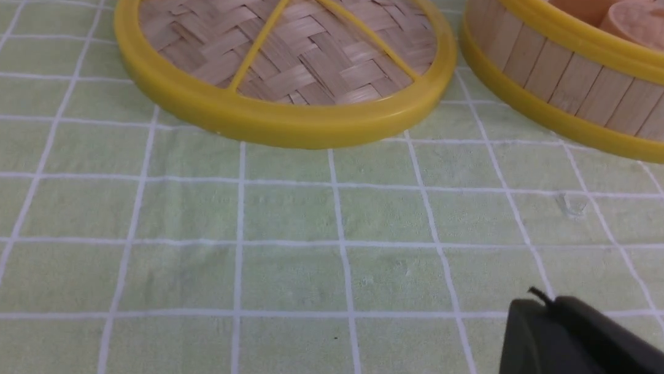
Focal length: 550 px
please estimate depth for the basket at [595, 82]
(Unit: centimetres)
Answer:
32.0
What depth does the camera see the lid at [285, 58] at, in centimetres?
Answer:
32.8
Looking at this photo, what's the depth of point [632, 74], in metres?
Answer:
0.308
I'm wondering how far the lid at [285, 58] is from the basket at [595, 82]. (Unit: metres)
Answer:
0.179
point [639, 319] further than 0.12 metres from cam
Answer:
Yes.
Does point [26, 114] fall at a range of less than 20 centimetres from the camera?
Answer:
No.
